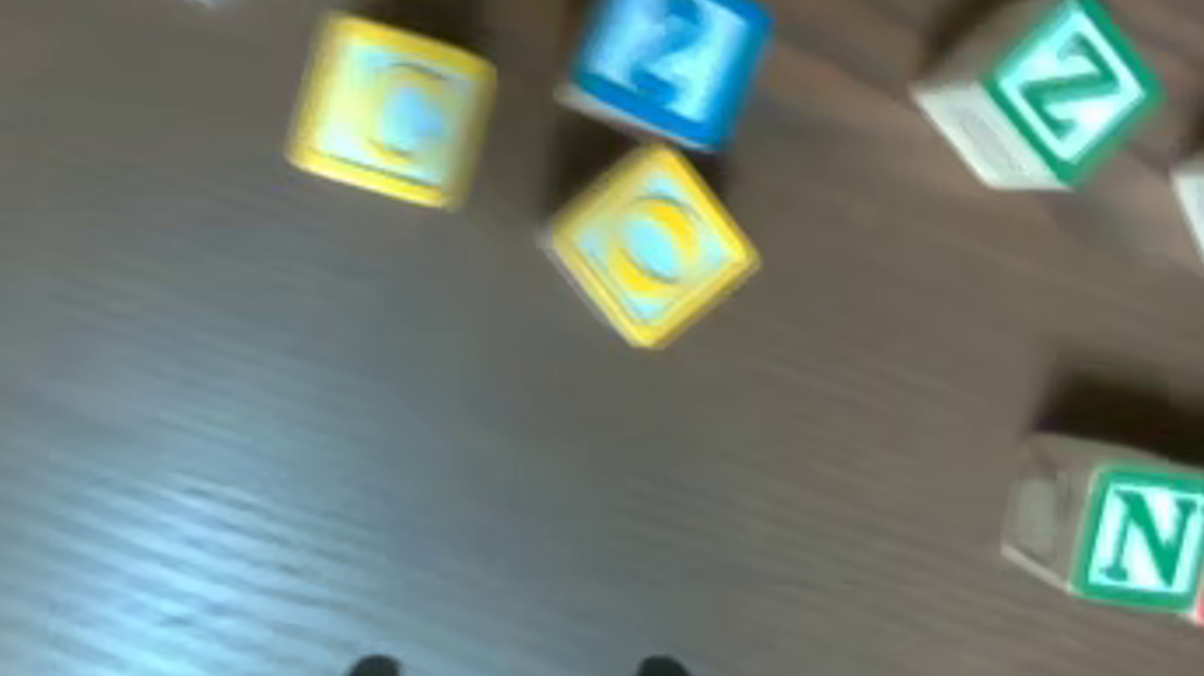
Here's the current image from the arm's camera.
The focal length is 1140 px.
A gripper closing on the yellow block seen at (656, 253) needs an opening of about 3 cm.
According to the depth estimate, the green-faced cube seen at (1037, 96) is 23 cm from the camera.
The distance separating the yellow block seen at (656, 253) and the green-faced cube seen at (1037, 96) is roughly 8 cm.
